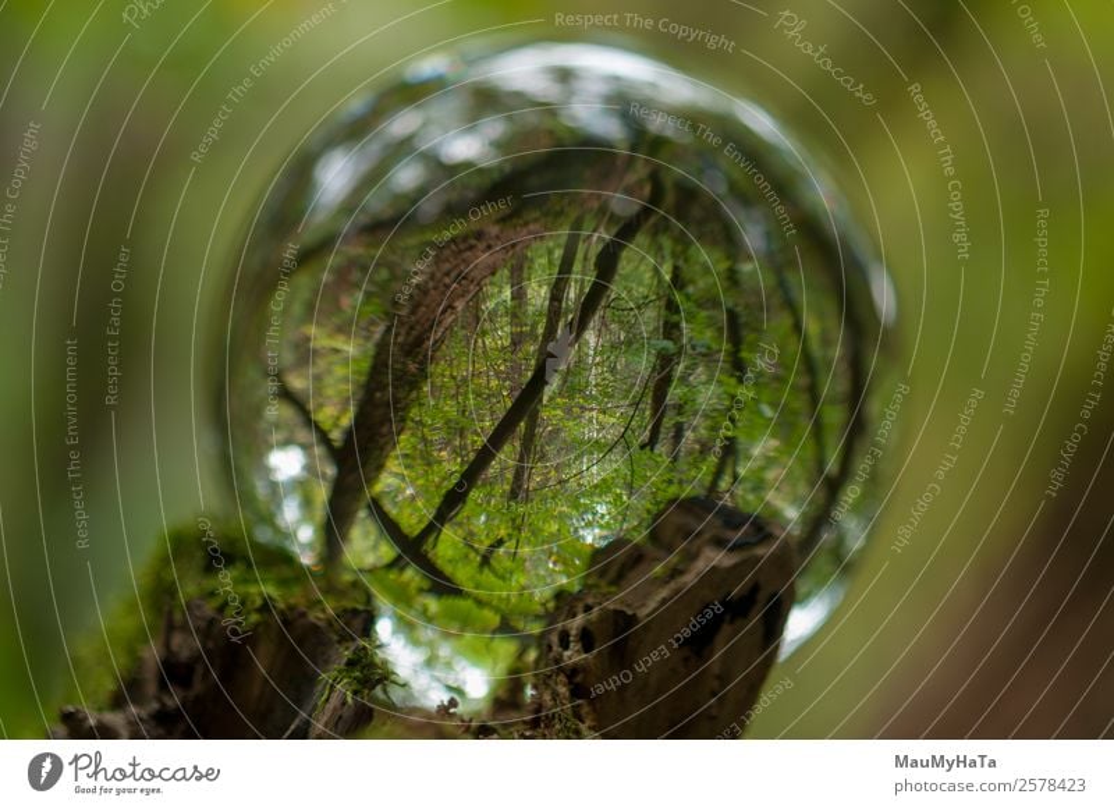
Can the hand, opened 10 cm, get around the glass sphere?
Yes.
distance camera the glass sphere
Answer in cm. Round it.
13
